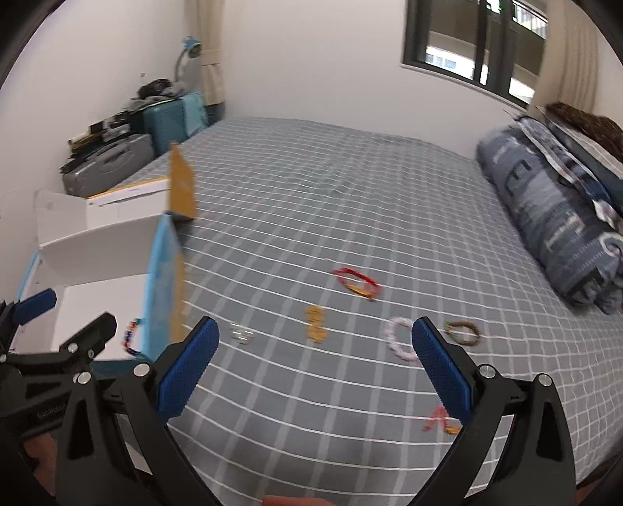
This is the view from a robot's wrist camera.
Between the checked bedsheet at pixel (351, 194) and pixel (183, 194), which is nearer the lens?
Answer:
pixel (183, 194)
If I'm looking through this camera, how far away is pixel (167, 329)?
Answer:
243 mm
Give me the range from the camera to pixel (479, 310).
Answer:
367 mm
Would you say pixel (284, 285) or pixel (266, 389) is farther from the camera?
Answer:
pixel (284, 285)
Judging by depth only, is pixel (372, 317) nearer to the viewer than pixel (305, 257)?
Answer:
yes
